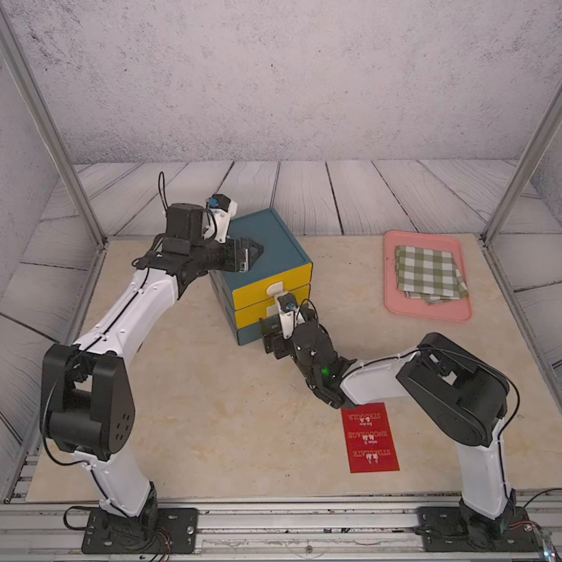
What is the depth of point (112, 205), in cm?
118.9
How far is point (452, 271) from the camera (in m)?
1.126
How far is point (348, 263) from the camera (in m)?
1.177
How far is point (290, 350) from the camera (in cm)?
82.9
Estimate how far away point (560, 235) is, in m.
0.970
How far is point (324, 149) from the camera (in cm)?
106.0
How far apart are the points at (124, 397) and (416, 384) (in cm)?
36.2
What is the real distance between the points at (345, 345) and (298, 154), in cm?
50.2
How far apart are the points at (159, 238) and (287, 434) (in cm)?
48.4
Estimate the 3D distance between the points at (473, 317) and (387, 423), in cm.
37.5
